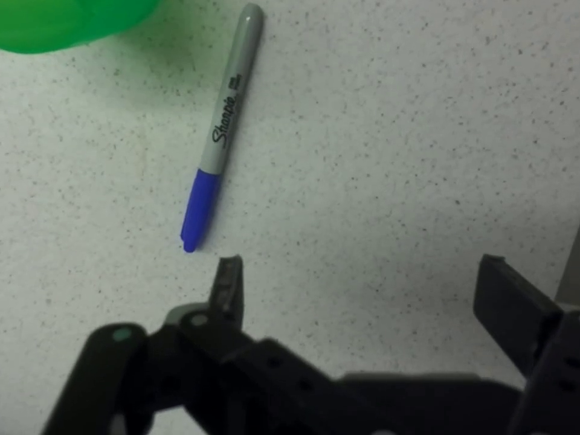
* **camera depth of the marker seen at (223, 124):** 236 millimetres.
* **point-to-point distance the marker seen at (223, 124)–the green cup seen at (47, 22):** 97 millimetres.
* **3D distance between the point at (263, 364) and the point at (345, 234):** 169 millimetres.
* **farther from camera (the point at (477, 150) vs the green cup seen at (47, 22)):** The point at (477, 150).
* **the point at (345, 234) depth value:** 255 millimetres.
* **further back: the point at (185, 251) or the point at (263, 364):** The point at (185, 251).
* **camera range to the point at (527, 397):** 82 millimetres.
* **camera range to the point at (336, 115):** 232 millimetres.
